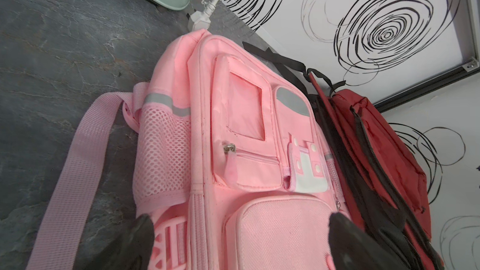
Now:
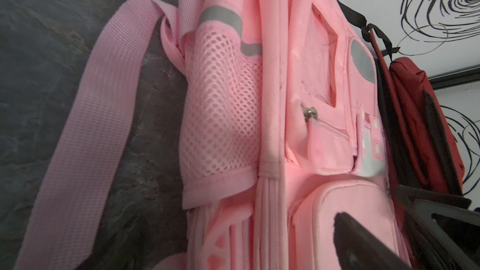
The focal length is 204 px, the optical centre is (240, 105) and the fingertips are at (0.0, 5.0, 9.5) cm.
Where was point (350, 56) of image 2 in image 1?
[276, 100]
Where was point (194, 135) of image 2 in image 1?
[139, 172]
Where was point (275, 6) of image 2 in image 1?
[197, 83]
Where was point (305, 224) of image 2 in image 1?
[231, 227]
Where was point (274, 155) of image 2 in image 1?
[197, 178]
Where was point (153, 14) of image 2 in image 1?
[117, 100]
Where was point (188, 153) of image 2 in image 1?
[136, 184]
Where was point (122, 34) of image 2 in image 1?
[96, 117]
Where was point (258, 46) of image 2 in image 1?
[189, 109]
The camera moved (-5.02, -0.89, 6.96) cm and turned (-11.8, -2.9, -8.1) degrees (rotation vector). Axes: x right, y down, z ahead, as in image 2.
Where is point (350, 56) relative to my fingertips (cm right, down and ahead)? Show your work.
Same point in image 1: (276, 100)
Lens distortion: small
Corrected for the turn = (276, 100) rotated by (11.8, 2.9, 8.1) degrees = (291, 63)
Shift in x = 291 - 350 = -59 px
Pixels from centre = 291 - 240 = 51 px
Depth = (focal length * move right - pixels from centre * move ahead) / shift = (204 * (-5.02) - 51 * 6.96) / (-59) = (-1024.08 - 354.96) / (-59) = -1379.04 / (-59) = 23.4 cm
Right of the camera ≈ 12.7 cm
Down from the camera ≈ -5.3 cm
From the fingertips = (right, down, depth) - fingertips = (12.7, -5.3, 23.4) - (0.0, 5.0, 9.5) = (12.7, -10.3, 13.9) cm
Between the fingers? no
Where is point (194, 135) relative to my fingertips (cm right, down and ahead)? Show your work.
Same point in image 1: (139, 172)
Lens distortion: small
Corrected for the turn = (139, 172) rotated by (11.8, 2.9, 8.1) degrees = (150, 114)
Shift in x = 150 - 194 = -44 px
Pixels from centre = 150 - 240 = -90 px
Depth = (focal length * move right - pixels from centre * move ahead) / shift = (204 * (-5.02) - (-90) * 6.96) / (-44) = (-1024.08 - (-626.4)) / (-44) = -397.68 / (-44) = 9.0 cm
Right of the camera = (x - centre x) * depth / focal length = (194 - 240) * 9.0 / 204 = -2.0 cm
Down from the camera = (y - centre y) * depth / focal length = (135 - 105) * 9.0 / 204 = 1.3 cm
From the fingertips = (right, down, depth) - fingertips = (-2.0, 1.3, 9.0) - (0.0, 5.0, 9.5) = (-2.0, -3.7, -0.5) cm
Between the fingers? no
